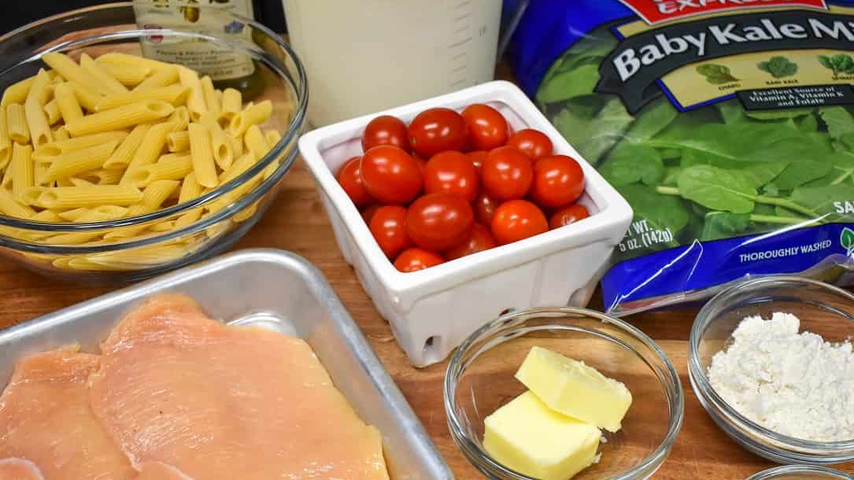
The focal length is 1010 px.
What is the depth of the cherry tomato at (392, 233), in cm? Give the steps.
Endpoints: (392, 205), (392, 260)
Actual size ≈ 2.5 cm
Apparent size = 260 - 205 = 55 px
Distance = focal length · actual size / apparent size = 1010 · 2.5 / 55 = 45.9 cm
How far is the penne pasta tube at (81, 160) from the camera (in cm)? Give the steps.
Endpoints: (44, 180), (117, 141)
Actual size ≈ 3.9 cm
Apparent size = √((117 - 44)² + (180 - 141)²) = 83 px
Distance = focal length · actual size / apparent size = 1010 · 3.9 / 83 = 47.5 cm
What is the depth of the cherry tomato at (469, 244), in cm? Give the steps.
Endpoints: (444, 257), (495, 241)
Actual size ≈ 2.4 cm
Apparent size = √((495 - 444)² + (257 - 241)²) = 53 px
Distance = focal length · actual size / apparent size = 1010 · 2.4 / 53 = 45.7 cm
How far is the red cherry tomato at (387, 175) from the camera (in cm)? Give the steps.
Endpoints: (360, 175), (422, 175)
Actual size ≈ 2.8 cm
Apparent size = 422 - 360 = 62 px
Distance = focal length · actual size / apparent size = 1010 · 2.8 / 62 = 45.6 cm
